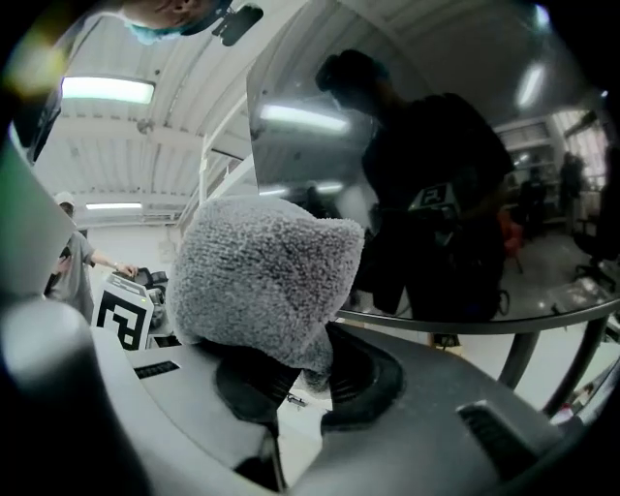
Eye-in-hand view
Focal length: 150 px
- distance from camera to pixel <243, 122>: 63.9 cm.
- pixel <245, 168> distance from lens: 45.9 cm.
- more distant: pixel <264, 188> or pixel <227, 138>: Pixel <227, 138>.
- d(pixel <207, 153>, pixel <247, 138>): 28.8 cm.
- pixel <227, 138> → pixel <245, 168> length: 56.8 cm.
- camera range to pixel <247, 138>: 78.5 cm.
